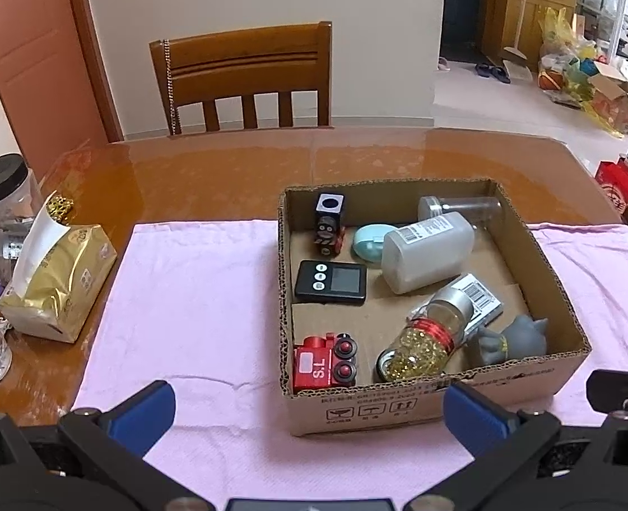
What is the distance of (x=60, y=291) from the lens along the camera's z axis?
373 millimetres

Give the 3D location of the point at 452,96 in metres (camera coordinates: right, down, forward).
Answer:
(0.956, -1.117, 2.647)

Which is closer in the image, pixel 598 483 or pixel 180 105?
pixel 598 483

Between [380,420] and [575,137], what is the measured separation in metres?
2.806

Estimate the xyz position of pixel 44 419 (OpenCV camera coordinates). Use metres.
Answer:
(-0.265, 0.155, 0.324)

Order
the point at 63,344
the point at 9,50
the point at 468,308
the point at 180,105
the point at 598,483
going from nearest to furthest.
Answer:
the point at 598,483, the point at 468,308, the point at 63,344, the point at 180,105, the point at 9,50

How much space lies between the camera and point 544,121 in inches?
96.60

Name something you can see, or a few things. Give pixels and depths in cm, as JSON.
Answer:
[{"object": "pink cloth", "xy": [203, 302], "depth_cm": 42.4}]

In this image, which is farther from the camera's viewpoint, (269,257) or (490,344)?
(269,257)

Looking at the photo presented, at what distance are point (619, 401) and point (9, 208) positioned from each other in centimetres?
55.5

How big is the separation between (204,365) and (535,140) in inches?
26.98

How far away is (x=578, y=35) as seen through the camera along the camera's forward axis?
2893 mm

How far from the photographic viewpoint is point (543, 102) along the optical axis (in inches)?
106.90

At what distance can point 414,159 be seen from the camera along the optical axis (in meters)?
0.619

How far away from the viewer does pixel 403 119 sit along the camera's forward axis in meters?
2.258

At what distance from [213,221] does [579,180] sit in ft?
1.906

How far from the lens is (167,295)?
432mm

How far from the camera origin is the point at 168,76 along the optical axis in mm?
799
